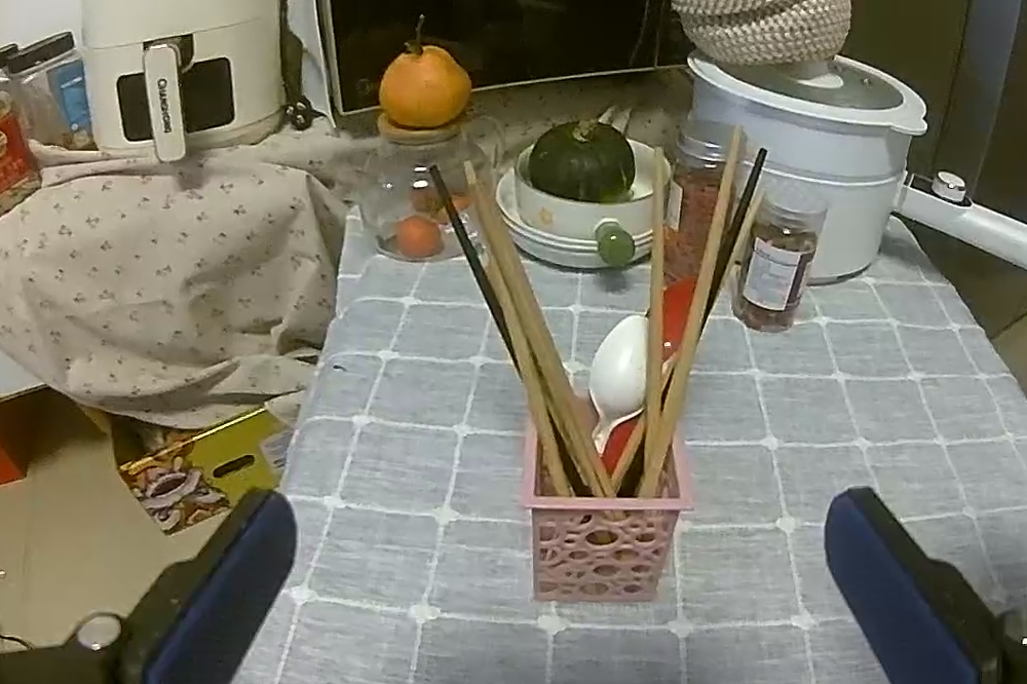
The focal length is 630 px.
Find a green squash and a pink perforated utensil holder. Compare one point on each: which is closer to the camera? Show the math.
Green squash: pixel (582, 160), depth ≈ 55.0 cm
Pink perforated utensil holder: pixel (599, 549), depth ≈ 29.1 cm
Compare the depths: 29.1 < 55.0
Closer to the camera: pink perforated utensil holder
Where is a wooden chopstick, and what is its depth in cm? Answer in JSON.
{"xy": [525, 313], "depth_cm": 28.1}
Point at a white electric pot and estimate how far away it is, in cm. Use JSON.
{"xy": [839, 127], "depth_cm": 45.7}
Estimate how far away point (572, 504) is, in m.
0.266
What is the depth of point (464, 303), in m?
0.534
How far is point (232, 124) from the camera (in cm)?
57.8
